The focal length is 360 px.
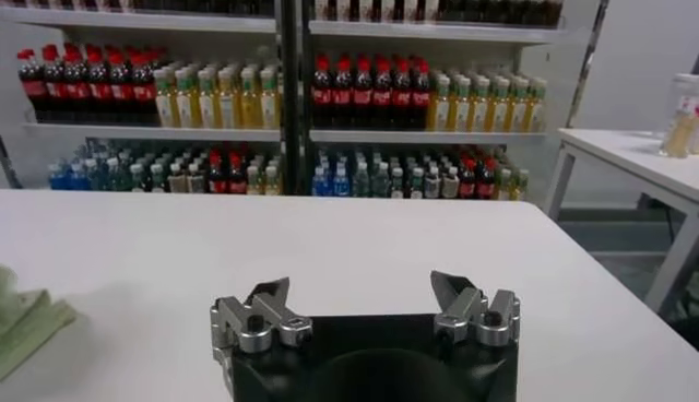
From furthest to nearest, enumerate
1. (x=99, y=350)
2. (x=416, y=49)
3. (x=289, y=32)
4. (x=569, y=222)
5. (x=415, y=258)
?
(x=569, y=222) > (x=416, y=49) > (x=289, y=32) > (x=415, y=258) > (x=99, y=350)

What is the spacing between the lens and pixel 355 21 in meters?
1.227

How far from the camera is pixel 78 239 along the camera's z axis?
0.490m

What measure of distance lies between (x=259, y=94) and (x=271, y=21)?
242 mm

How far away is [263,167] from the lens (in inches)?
56.70

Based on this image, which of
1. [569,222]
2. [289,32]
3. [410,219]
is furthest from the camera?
[569,222]

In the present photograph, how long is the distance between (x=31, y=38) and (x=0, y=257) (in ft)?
4.738

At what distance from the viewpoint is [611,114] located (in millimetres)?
1944

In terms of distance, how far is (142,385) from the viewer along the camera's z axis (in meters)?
0.303

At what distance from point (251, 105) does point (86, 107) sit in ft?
1.888

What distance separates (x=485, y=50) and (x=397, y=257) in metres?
1.388

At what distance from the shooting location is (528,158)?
1.604m

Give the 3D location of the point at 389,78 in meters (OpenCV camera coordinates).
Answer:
(0.127, -0.449, 1.279)

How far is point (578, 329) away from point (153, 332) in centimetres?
43.7

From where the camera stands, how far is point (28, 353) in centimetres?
32.4

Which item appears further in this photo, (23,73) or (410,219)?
(23,73)

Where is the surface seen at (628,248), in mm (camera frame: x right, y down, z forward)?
(1569, 246, 2046)

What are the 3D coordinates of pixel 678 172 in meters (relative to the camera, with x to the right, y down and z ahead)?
(0.763, -0.078, 0.842)

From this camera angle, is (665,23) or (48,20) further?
(665,23)

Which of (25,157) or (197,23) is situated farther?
(25,157)

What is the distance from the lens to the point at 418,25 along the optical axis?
1.209 metres

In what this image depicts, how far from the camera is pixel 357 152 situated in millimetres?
1508

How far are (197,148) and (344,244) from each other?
1252 millimetres
